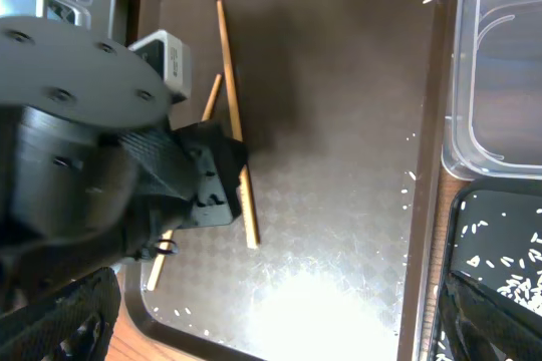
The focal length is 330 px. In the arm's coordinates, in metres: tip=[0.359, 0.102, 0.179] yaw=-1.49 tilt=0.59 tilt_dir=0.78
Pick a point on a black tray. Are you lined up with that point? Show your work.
Black tray: pixel (504, 202)
Spot straight below the gripper: (365, 225)
Gap right in the picture ≈ 0.095 m
Gap up in the picture ≈ 0.021 m
Picture right, in the arm's axes = (cos(yaw), sin(yaw)) = (cos(-1.49), sin(-1.49)) = (0.081, -0.997)
Picture up, in the arm's axes = (-sin(yaw), cos(yaw)) = (0.997, 0.081)
Move = gap right × picture right + gap up × picture up = 0.095 × (0.081, -0.997) + 0.021 × (0.997, 0.081) = (0.029, -0.093) m
Target = tip + move = (0.359, 0.102) + (0.029, -0.093) = (0.388, 0.009) m
Distance to move = √(0.029² + (-0.093)²) = 0.097 m
Lined up (within 0.02 m)? 0.097 ≥ 0.02, so no
